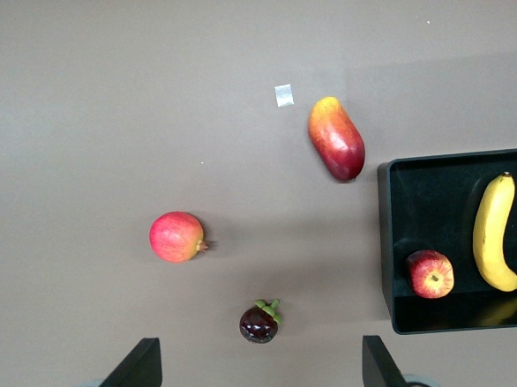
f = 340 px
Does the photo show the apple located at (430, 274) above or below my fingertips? above
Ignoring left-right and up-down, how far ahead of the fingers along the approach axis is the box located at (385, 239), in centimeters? about 32 centimetres
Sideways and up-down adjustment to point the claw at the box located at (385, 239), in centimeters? right: 15 centimetres / up: 0 centimetres
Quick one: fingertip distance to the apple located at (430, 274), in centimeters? about 39 centimetres
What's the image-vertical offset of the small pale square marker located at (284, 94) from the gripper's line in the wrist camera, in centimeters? up: 21 centimetres
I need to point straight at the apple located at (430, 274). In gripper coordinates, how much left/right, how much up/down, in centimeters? right: 22 centimetres / down: 5 centimetres
